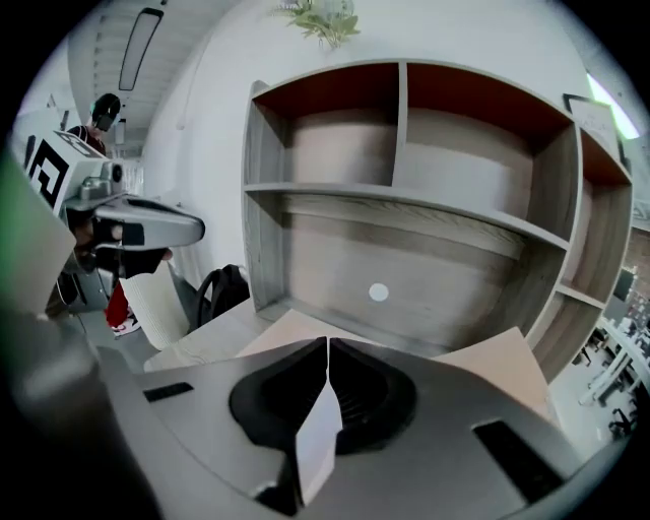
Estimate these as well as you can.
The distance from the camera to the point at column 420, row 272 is 31.9 cm.
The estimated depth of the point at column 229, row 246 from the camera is 62.9 cm.
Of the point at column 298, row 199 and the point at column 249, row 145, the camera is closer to the point at column 249, row 145.
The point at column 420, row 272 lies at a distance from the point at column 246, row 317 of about 47.3 cm.
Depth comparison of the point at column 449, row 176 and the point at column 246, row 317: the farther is the point at column 246, row 317.
